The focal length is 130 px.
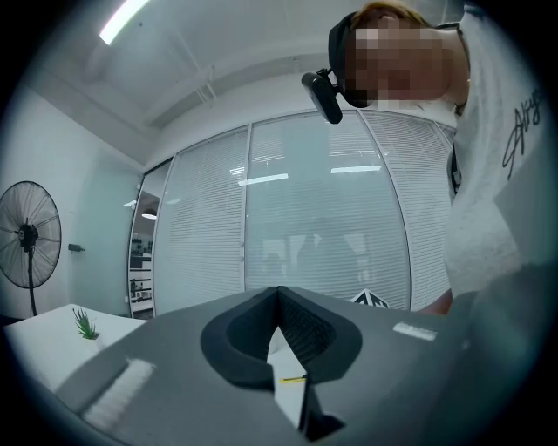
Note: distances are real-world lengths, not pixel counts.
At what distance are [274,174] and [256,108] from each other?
39.15 inches

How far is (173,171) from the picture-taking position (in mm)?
1285

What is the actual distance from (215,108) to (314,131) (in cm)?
155.0

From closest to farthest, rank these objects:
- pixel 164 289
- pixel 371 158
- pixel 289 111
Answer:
pixel 371 158, pixel 164 289, pixel 289 111

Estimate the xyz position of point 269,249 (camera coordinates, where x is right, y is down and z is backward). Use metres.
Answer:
(-0.060, 0.175, -0.818)

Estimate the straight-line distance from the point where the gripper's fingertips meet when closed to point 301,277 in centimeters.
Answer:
69.7

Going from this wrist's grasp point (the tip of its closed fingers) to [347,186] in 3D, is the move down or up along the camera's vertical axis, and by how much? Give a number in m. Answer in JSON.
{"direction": "up", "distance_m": 0.291}

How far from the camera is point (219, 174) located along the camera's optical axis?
1082 mm

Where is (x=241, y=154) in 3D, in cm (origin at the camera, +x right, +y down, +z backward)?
(-33.7, -60.9, -108.3)

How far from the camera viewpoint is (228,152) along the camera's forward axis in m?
1.135

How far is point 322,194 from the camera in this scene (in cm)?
83.4

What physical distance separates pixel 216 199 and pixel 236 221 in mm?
300

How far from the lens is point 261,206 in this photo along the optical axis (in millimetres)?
903

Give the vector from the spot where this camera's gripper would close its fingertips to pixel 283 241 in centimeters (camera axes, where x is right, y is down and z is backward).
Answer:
(1.9, 7.0, -70.3)

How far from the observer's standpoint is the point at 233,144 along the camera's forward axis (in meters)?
1.155

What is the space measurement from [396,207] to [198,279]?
4.963 feet

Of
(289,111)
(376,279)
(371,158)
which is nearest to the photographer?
(376,279)

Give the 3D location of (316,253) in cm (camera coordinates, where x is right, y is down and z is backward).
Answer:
(21.8, 18.5, -75.6)

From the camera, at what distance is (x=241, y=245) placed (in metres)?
0.858

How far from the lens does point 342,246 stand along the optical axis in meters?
0.731

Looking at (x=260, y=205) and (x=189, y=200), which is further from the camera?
(x=189, y=200)

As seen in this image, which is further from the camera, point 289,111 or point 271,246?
point 289,111

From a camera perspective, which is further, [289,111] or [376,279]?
[289,111]

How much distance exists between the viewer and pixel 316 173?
34.59 inches

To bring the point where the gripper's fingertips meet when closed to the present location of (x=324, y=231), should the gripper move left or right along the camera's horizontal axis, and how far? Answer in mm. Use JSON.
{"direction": "right", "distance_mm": 269}

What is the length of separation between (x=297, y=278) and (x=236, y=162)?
104.3 cm

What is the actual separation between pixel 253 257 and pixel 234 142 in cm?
111.1
